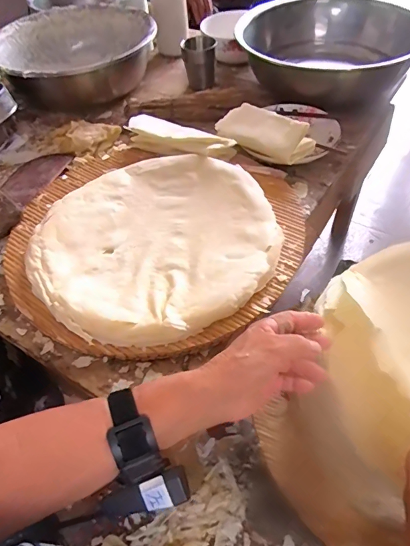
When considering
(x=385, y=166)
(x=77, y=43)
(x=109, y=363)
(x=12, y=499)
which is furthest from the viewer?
(x=385, y=166)

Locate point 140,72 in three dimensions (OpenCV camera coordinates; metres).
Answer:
(-0.140, -0.438, 0.885)

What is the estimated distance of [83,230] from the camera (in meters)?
0.573

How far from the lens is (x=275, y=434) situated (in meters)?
0.568

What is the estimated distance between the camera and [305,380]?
0.406 metres

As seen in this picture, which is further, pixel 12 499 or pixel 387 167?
pixel 387 167

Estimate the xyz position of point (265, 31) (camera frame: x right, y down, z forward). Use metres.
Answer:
(0.130, -0.522, 0.874)

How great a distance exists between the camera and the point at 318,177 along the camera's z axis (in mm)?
666

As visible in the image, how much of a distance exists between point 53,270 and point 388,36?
0.765 m

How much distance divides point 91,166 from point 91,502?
0.632 meters

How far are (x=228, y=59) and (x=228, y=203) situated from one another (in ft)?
1.717

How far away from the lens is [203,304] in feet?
1.526

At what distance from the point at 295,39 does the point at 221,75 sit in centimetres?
17.9

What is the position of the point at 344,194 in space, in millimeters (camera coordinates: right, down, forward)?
(284, -160, 818)

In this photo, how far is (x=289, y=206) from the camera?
0.609m

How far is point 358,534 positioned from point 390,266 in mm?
329

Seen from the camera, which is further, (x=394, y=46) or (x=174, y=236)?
(x=394, y=46)

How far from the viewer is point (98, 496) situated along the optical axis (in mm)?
779

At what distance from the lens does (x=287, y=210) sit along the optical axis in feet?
1.968

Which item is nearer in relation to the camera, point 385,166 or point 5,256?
point 5,256

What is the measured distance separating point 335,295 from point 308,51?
27.04 inches

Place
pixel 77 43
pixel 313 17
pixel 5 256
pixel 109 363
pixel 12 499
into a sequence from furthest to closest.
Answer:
pixel 77 43 → pixel 313 17 → pixel 5 256 → pixel 109 363 → pixel 12 499

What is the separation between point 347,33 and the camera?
0.889 m
